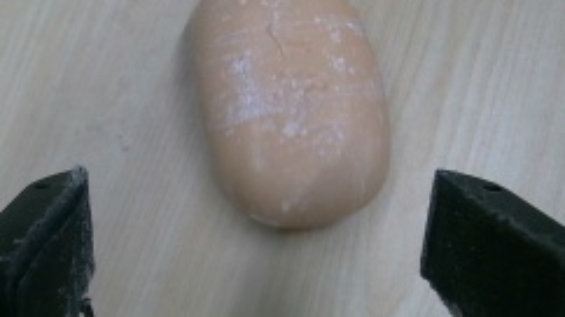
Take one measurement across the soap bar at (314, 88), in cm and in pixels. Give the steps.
Real size ≈ 5.6 cm
Edge pixels: (201, 115), (378, 74)
Size in the image = √((378 − 201)² + (115 − 74)²) = 182 px
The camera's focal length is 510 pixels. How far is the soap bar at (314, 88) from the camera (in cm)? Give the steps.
Distance = focal length × real size ÷ size in the image = 510 × 5.6 ÷ 182 = 15.7 cm
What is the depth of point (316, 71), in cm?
15.2
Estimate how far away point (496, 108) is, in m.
0.17
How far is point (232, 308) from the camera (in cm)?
16.0
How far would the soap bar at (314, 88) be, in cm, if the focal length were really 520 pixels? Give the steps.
Distance = focal length × real size ÷ size in the image = 520 × 5.6 ÷ 182 = 16.0 cm
